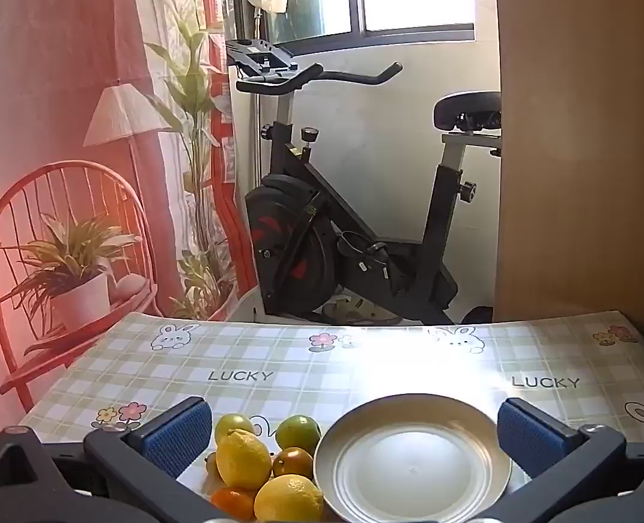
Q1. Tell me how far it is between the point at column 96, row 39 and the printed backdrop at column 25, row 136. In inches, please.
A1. 10.4 inches.

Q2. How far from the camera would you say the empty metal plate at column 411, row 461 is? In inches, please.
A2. 16.3 inches.

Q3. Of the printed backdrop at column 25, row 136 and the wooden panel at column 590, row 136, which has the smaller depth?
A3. The wooden panel.

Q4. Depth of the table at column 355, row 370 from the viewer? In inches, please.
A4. 22.7 inches.

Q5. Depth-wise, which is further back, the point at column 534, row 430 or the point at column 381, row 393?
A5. The point at column 381, row 393.

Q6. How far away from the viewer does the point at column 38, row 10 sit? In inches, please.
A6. 25.1 inches.

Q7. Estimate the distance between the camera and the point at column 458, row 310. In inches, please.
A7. 56.9 inches.

